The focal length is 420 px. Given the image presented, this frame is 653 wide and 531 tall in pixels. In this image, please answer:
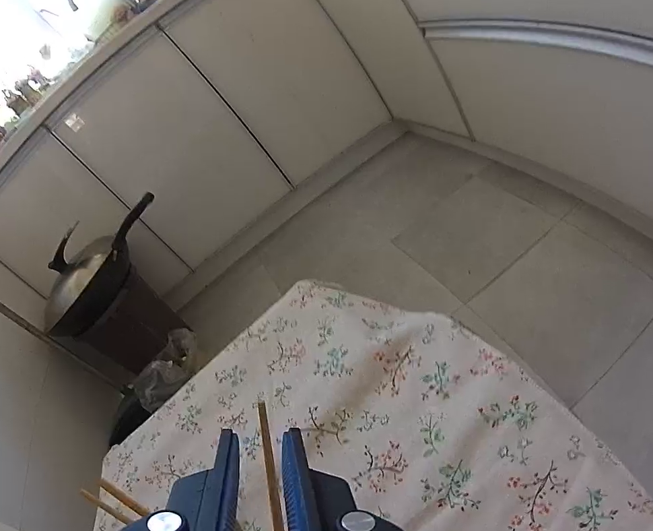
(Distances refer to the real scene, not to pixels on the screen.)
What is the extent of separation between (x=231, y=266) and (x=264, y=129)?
1.487 ft

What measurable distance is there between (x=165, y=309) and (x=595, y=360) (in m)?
1.012

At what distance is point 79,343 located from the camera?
92.9cm

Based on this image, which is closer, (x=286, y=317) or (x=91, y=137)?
(x=286, y=317)

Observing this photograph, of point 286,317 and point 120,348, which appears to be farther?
point 120,348

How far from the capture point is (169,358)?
923mm

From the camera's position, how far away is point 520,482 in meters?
0.274

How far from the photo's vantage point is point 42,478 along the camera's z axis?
61.6 centimetres

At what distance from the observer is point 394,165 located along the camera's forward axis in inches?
49.64

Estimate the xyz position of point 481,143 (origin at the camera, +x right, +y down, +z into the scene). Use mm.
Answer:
(392, -314, 960)

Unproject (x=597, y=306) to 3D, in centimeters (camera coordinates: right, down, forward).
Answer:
(47.8, 4.5, 61.3)

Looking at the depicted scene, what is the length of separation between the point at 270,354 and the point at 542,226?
0.639 meters

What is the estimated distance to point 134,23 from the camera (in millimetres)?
878

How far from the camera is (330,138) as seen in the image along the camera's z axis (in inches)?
49.48

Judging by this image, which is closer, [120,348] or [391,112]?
[120,348]

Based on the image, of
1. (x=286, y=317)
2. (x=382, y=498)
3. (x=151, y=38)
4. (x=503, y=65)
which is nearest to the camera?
(x=382, y=498)

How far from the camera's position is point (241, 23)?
3.261 ft

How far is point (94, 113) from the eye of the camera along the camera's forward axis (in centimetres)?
93.8

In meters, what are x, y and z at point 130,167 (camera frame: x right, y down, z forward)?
(-0.526, -0.292, 1.043)

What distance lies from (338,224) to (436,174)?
0.314 m

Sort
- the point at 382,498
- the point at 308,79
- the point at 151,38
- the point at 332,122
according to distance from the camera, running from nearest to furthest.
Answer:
the point at 382,498 < the point at 151,38 < the point at 308,79 < the point at 332,122

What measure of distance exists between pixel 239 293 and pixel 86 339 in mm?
465

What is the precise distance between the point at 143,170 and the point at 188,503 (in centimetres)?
114.0
